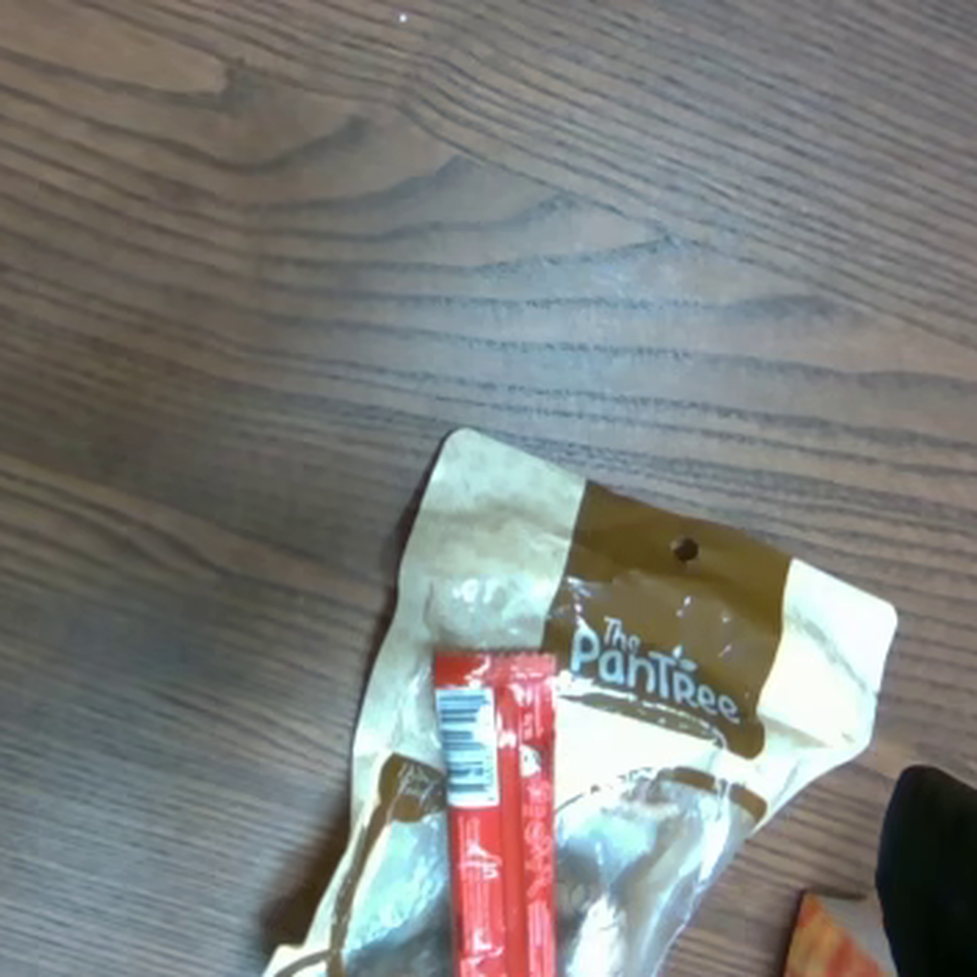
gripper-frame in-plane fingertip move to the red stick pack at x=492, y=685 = Right by 27 mm and down by 80 mm
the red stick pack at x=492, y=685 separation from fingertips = 152 mm
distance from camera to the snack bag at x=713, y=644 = 257 mm
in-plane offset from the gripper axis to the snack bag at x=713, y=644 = Right by 92 mm and down by 78 mm
